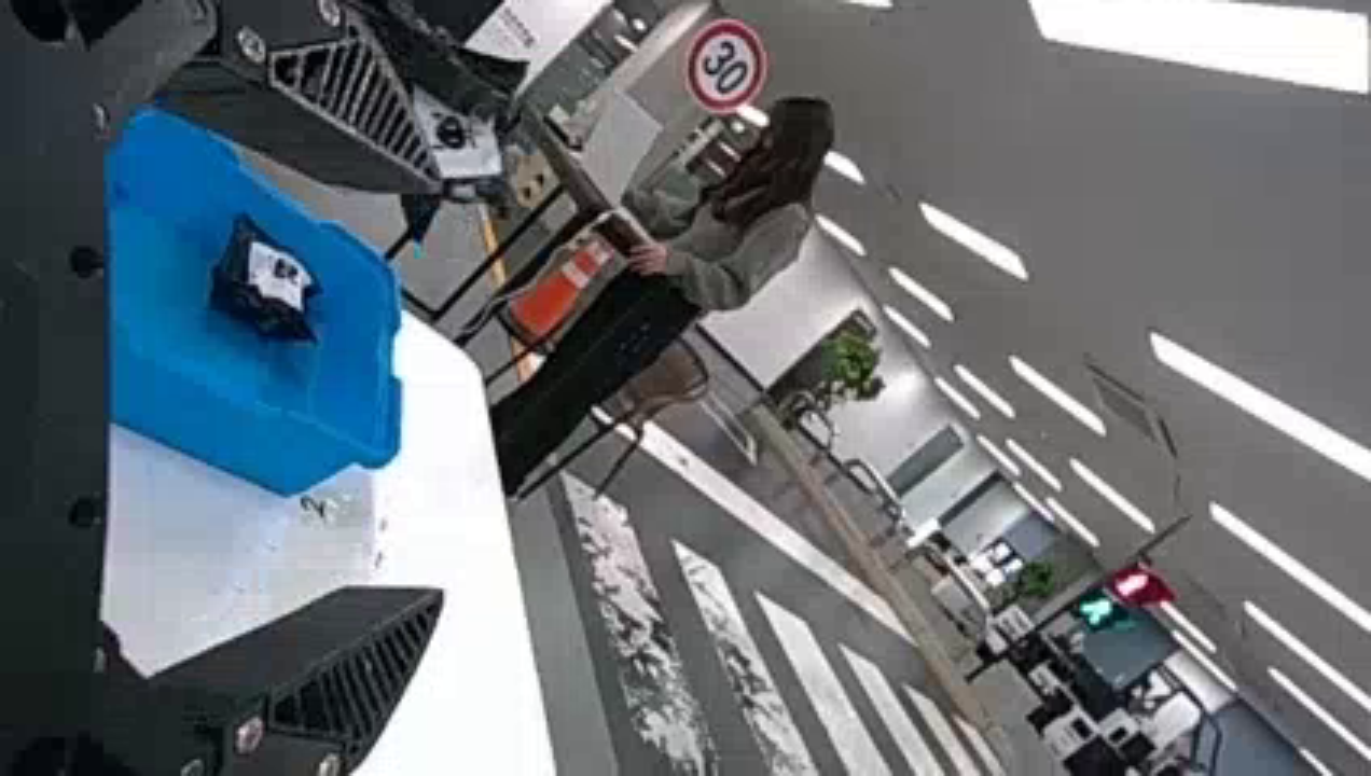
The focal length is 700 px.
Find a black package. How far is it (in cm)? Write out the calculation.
Pixel: (263, 289)
Edge pixels: (252, 324), (290, 253)
Span in the image = sqrt((290 - 252)^2 + (324 - 253)^2) = 81 px
Real span ≈ 6.6 cm
Distance = focal length * real span / span in the image = 700 * 6.6 / 81 = 57.0 cm
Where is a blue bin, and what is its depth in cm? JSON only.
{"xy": [279, 412], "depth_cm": 40.9}
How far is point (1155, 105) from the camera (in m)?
2.883
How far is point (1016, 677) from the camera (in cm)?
610.8
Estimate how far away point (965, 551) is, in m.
7.601
